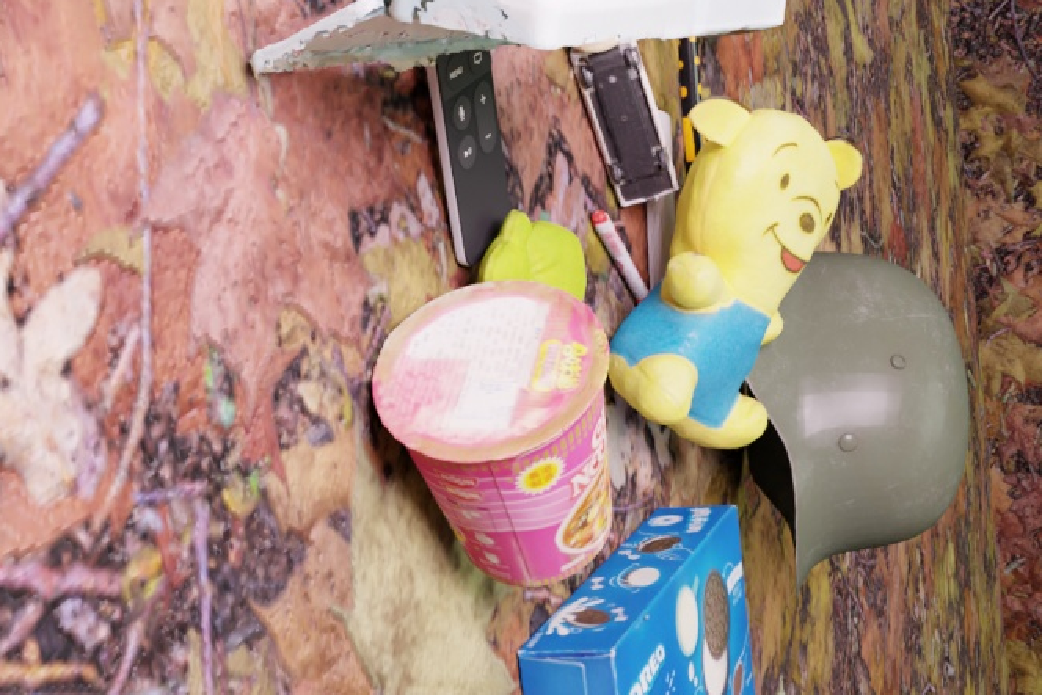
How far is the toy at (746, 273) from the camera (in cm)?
86.0
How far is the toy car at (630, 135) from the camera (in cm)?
84.7
